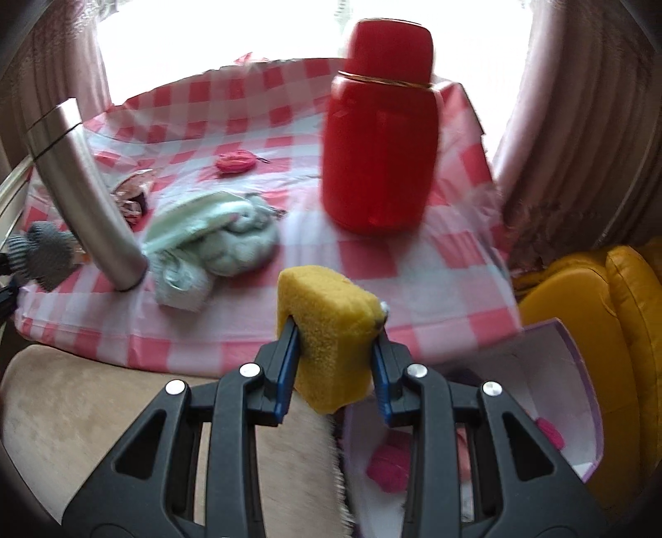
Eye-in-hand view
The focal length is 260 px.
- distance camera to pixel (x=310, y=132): 49.3 centimeters.
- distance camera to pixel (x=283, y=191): 34.3 centimeters.
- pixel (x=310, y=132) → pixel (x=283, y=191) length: 23.0 centimeters.
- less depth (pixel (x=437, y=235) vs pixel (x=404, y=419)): Pixel (x=404, y=419).
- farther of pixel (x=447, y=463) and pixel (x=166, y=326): Pixel (x=166, y=326).
